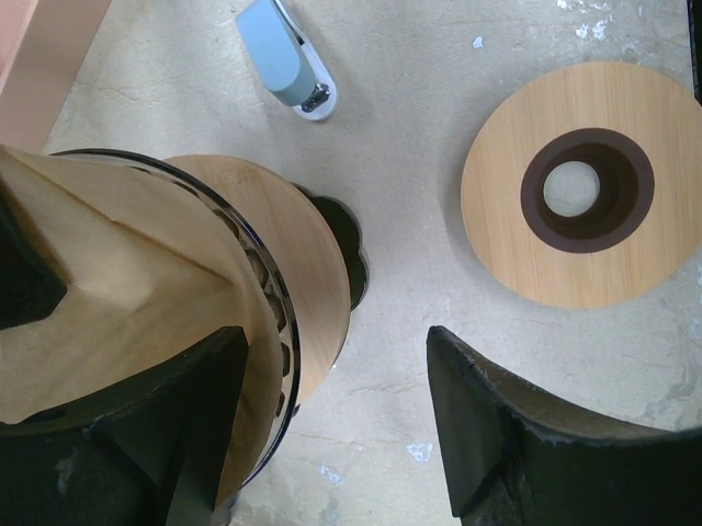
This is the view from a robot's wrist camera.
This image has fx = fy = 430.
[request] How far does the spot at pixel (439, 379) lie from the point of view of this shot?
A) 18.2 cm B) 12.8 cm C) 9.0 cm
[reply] B)
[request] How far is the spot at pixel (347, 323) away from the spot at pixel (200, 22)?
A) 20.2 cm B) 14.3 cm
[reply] A)
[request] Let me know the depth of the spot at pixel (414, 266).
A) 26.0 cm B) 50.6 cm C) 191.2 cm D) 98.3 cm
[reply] A)
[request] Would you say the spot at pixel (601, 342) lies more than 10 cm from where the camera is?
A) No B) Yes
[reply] B)
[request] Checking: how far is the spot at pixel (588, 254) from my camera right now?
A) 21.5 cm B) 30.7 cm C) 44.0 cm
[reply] A)
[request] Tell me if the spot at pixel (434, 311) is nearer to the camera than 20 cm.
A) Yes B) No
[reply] B)
